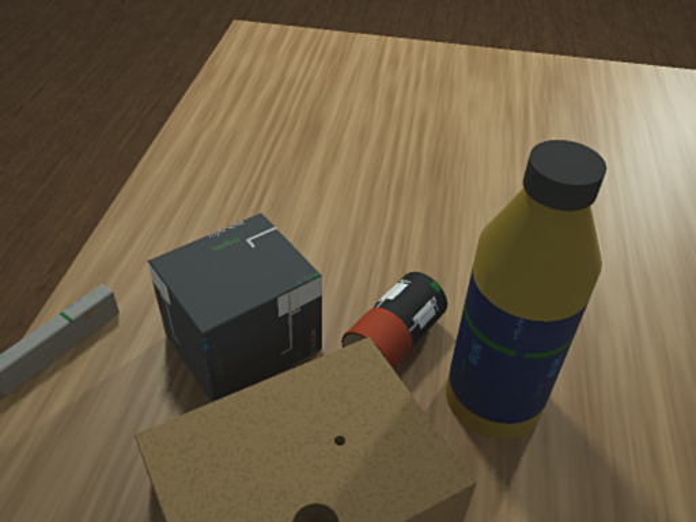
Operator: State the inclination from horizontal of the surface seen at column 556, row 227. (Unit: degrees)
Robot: 66 degrees
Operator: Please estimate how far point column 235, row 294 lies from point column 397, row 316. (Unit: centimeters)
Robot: 9.2 centimetres
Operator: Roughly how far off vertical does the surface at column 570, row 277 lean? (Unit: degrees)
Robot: 24 degrees
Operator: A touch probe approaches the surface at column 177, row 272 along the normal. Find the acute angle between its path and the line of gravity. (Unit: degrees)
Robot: 0 degrees
